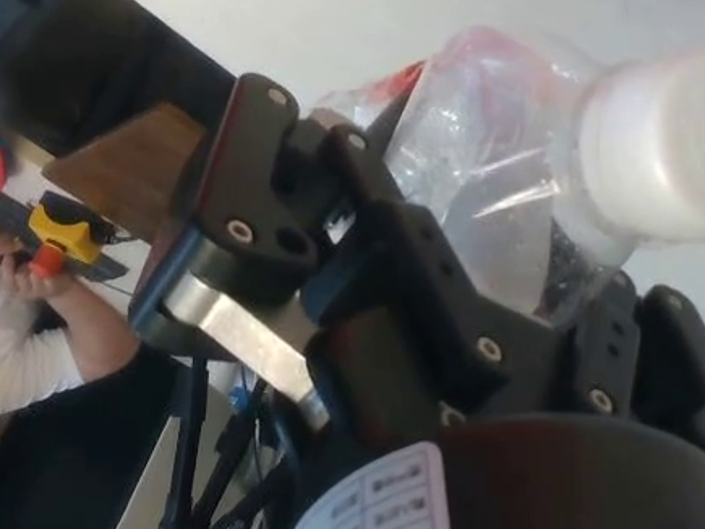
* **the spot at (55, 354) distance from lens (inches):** 72.4
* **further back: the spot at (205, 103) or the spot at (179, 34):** spot at (205, 103)
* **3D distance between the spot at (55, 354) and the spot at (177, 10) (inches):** 52.2
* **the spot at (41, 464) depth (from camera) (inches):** 124.2
